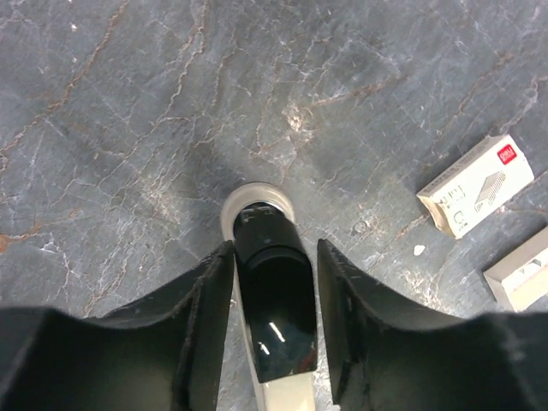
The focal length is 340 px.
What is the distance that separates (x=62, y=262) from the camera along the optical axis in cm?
16.2

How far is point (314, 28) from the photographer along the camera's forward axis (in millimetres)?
156

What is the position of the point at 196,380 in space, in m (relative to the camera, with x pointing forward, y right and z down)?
(0.088, -0.022, 0.046)

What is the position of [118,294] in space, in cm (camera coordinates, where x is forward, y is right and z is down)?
(17.1, -8.2, 4.5)

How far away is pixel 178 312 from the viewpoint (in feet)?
0.246

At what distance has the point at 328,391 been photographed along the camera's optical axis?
211 millimetres

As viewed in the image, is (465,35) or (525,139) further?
(525,139)

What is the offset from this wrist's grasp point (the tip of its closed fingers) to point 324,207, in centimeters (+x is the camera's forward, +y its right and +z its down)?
(3.0, 2.6, -1.9)

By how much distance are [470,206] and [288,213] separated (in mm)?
97

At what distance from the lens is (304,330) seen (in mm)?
125

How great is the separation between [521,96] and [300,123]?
126 millimetres

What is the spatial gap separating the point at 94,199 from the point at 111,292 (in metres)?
0.049

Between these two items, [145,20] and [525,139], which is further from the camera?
[525,139]

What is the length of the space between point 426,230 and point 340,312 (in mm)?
115

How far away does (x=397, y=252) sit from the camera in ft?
0.637

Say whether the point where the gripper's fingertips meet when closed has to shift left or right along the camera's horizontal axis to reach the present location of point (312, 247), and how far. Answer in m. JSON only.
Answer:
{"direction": "right", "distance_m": 0.020}

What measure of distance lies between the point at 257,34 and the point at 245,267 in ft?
0.350

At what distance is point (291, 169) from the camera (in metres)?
0.171

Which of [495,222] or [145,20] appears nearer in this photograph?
[145,20]

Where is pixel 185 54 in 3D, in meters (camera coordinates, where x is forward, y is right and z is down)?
(0.149, -0.042, -0.068)

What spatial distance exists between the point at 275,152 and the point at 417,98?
0.080 metres

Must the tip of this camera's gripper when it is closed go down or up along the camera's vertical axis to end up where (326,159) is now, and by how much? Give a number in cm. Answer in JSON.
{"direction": "up", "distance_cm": 4.4}

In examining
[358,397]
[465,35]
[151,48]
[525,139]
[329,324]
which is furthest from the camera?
[525,139]

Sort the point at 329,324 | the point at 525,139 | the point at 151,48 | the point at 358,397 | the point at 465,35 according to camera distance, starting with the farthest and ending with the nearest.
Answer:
the point at 525,139, the point at 465,35, the point at 151,48, the point at 329,324, the point at 358,397

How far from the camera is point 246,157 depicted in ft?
0.543

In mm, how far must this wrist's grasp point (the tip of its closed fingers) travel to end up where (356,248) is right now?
61

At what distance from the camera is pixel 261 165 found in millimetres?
168
